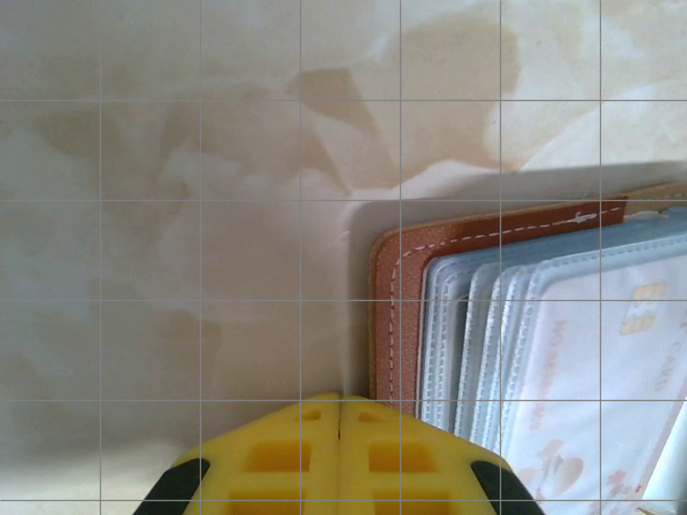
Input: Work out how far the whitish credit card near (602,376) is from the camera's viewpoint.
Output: That's 3.5 inches.
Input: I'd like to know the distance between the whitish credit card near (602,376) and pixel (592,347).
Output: Estimated: 0.4 inches.
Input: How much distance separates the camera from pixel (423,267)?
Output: 3.1 inches or so.
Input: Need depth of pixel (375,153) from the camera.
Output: About 2.9 inches.
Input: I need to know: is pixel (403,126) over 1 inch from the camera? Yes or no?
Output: Yes.
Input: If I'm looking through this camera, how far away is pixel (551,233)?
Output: Approximately 3.3 inches.
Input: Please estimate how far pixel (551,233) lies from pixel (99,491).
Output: ~4.2 inches
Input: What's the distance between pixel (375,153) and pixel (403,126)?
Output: Around 0.3 inches, point to point.
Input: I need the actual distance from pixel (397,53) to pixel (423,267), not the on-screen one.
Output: About 1.5 inches.
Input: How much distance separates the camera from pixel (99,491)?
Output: It's 3.4 inches away.
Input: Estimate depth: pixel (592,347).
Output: Depth: 3.3 inches.
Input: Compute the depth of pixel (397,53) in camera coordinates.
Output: It's about 2.6 inches away.
